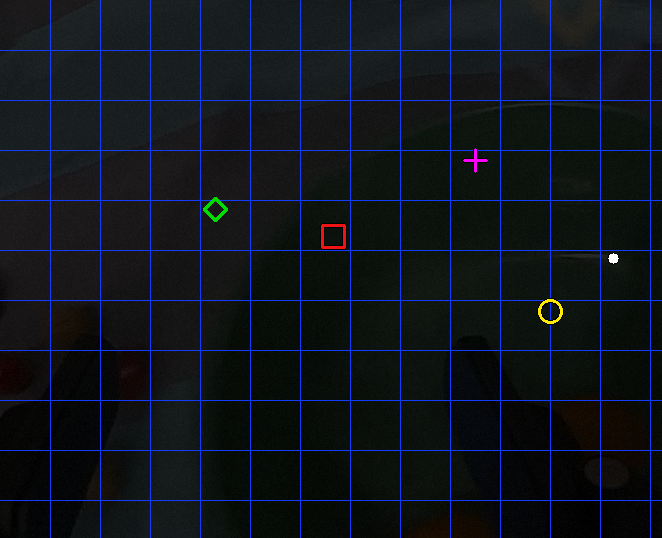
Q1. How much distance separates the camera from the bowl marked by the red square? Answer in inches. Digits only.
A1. 9.6

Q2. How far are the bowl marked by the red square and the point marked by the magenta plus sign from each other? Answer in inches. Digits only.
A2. 2.5

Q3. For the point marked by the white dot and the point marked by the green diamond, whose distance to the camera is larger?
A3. point marked by the green diamond

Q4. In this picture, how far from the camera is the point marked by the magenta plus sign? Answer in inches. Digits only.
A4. 9.4

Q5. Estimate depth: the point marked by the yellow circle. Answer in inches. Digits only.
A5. 10.0

